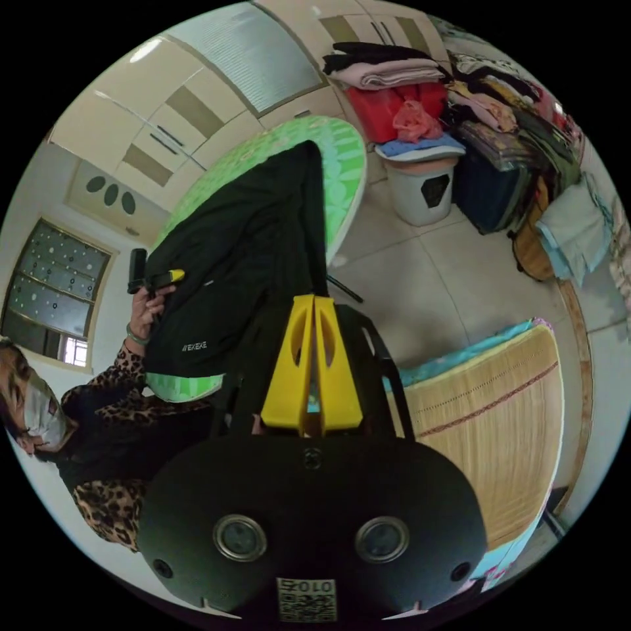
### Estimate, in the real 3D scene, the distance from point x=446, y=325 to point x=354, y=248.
About 82 centimetres, straight-line.

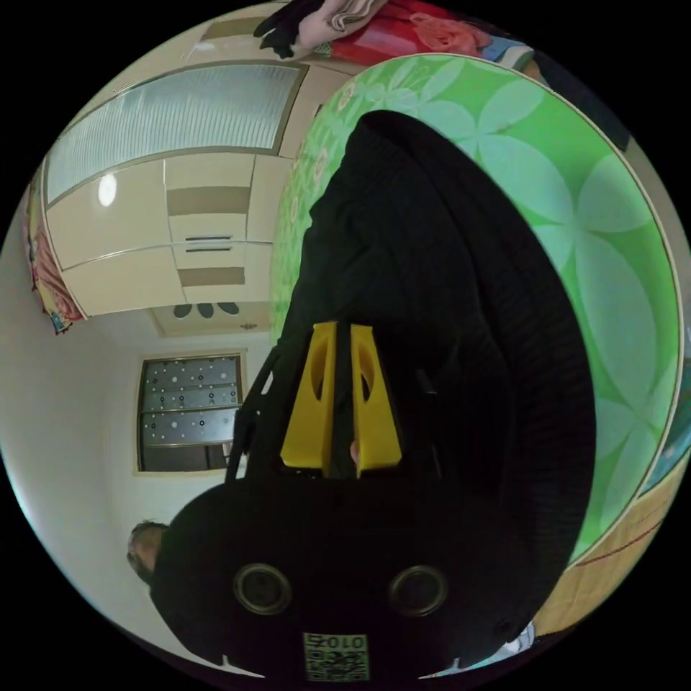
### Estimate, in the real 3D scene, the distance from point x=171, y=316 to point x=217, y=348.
About 86 centimetres, straight-line.

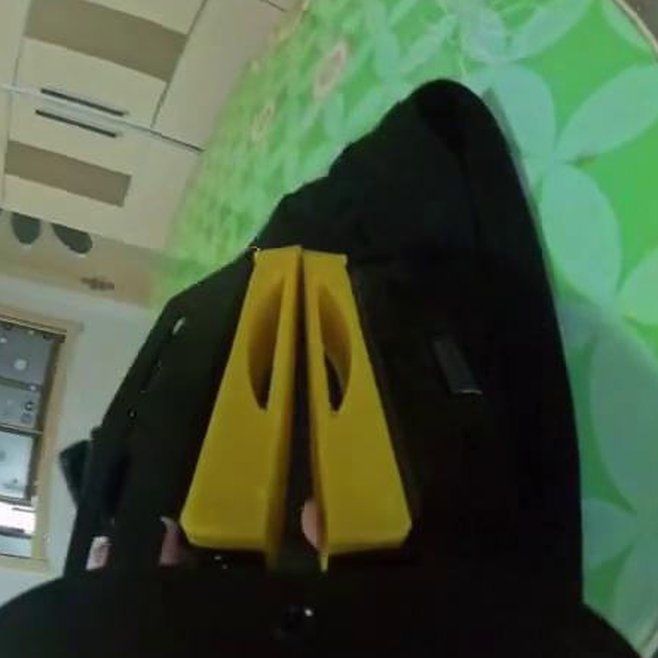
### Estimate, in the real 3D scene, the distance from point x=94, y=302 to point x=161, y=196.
About 204 centimetres, straight-line.

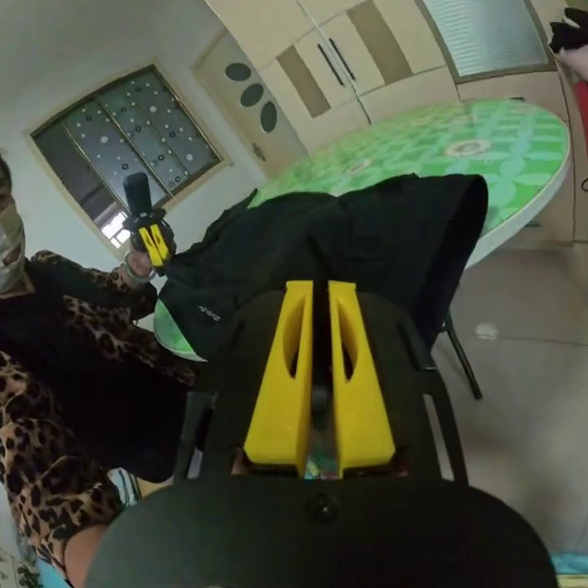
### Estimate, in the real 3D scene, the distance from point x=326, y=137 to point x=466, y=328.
About 139 centimetres, straight-line.

